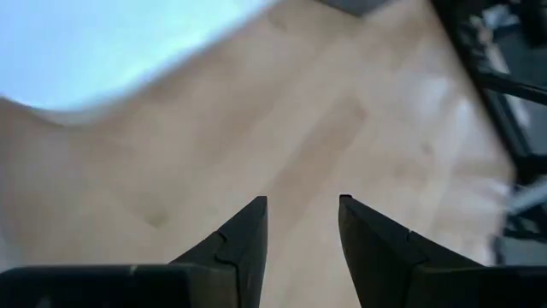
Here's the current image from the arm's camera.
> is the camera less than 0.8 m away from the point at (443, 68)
Yes
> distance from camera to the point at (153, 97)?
0.205 m
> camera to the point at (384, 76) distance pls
0.366 m
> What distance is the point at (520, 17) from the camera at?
0.667 m
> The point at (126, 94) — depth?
0.195 m
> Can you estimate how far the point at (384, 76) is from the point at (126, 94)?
0.310 m
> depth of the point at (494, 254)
0.486 m
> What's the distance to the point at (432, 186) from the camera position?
0.402 m
